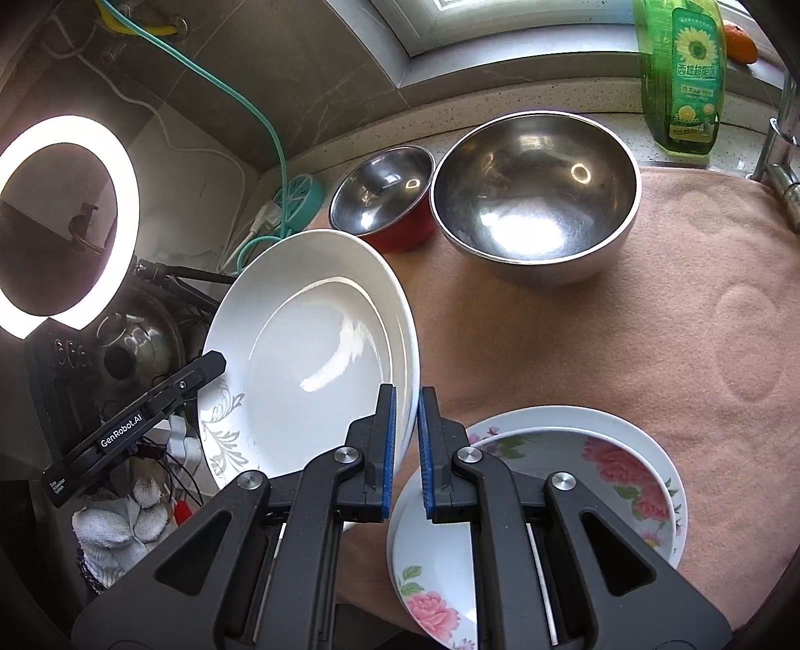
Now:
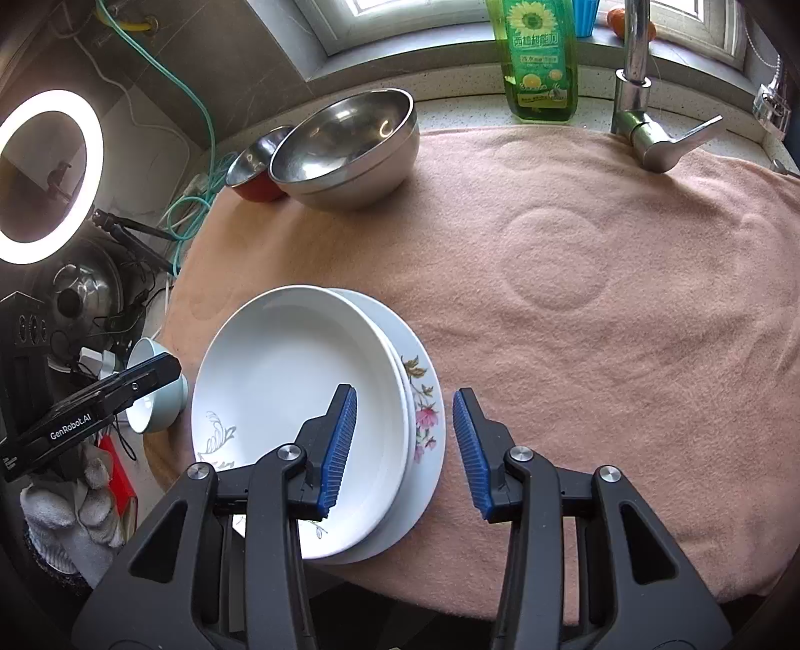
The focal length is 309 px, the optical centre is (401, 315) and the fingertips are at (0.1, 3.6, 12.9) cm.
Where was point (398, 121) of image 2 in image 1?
[599, 164]
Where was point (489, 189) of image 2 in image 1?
[692, 260]
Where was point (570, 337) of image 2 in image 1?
[759, 424]
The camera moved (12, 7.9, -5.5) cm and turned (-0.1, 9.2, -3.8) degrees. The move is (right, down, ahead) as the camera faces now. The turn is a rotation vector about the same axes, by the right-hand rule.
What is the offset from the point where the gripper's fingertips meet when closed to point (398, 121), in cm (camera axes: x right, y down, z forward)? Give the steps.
In image 1: (599, 164)
Lens distortion: too large to triangulate
Depth: about 23.7 cm
Right of the camera: about -0.3 cm
Down from the camera: about -17.5 cm
Offset = (right, down, depth) - fingertips = (-0.3, -17.5, 23.7) - (0.1, 3.6, 12.9) = (-0.4, -21.1, 10.8) cm
Between the fingers? no
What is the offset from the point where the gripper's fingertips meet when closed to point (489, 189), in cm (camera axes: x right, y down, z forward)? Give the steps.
In image 1: (692, 260)
Lens distortion: too large to triangulate
Depth: about 23.8 cm
Right of the camera: about 7.4 cm
Down from the camera: about -10.7 cm
Offset = (right, down, depth) - fingertips = (7.4, -10.7, 23.8) - (0.1, 3.6, 12.9) = (7.3, -14.3, 10.9) cm
Between the fingers? no
